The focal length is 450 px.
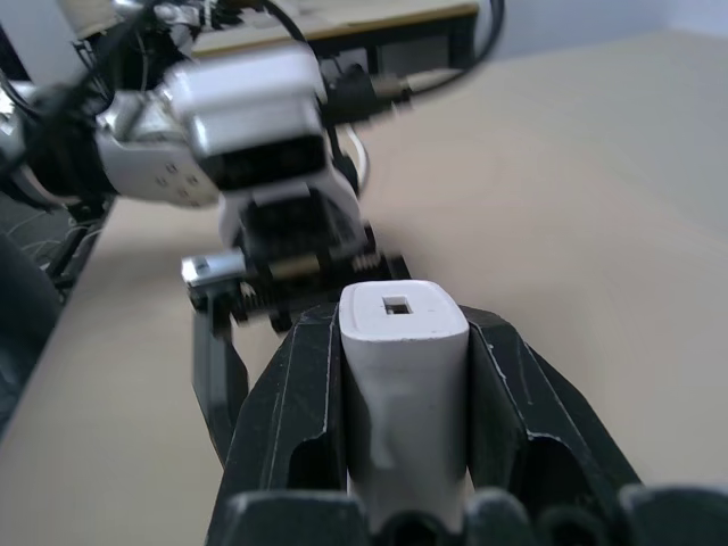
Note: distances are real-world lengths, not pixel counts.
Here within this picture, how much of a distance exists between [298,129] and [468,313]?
79 mm

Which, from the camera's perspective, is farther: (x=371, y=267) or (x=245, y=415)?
(x=371, y=267)

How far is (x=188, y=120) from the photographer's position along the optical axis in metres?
0.13

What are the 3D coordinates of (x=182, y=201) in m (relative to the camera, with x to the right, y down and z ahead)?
(-0.106, -0.042, 0.272)

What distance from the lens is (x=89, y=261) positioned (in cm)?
33.6

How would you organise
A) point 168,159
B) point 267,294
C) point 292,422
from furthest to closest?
point 168,159 → point 267,294 → point 292,422

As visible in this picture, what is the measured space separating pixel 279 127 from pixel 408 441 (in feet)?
0.32

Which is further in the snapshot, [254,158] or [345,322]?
[254,158]

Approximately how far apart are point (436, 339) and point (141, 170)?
23.2cm

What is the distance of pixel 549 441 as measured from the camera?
0.198 feet

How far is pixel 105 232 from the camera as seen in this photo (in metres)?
0.37

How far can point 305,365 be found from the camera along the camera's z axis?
0.07 meters

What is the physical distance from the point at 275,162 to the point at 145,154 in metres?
0.13

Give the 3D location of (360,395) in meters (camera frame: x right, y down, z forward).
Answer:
(0.000, 0.020, 0.072)

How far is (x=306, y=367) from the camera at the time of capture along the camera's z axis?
68mm

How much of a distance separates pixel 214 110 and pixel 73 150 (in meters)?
0.17

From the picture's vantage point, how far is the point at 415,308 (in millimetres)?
79

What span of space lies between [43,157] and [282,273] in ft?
0.57

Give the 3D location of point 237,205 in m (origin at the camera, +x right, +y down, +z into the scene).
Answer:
(-0.048, -0.027, 0.180)

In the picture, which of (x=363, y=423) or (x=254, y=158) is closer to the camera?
(x=363, y=423)

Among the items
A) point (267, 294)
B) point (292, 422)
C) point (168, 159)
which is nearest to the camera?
point (292, 422)

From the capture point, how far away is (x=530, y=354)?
71 mm

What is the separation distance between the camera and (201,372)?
5.83 inches
